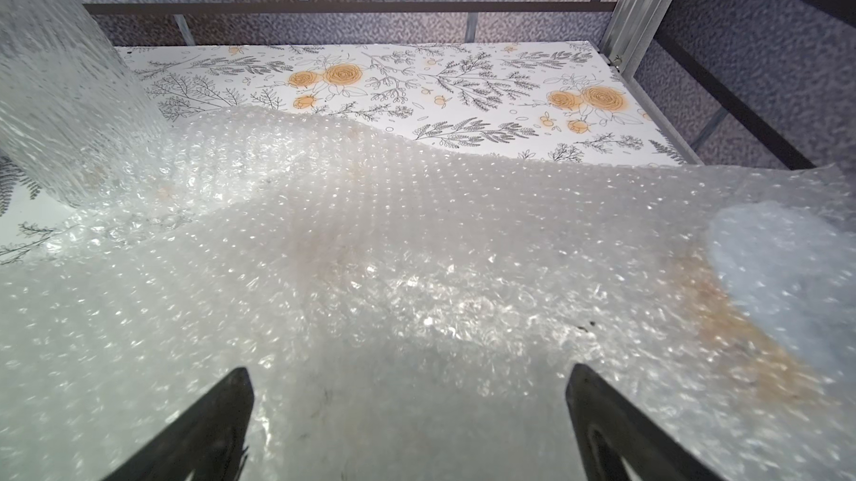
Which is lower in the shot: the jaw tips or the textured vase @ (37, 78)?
In the shot, the jaw tips appear lower than the textured vase @ (37, 78).
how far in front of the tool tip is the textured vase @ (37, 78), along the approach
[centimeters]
11.6 cm.
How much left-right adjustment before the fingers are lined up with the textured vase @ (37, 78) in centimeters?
20.0 cm left, more or less.
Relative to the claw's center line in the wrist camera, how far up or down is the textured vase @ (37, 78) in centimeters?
Target offset 6.7 cm up.
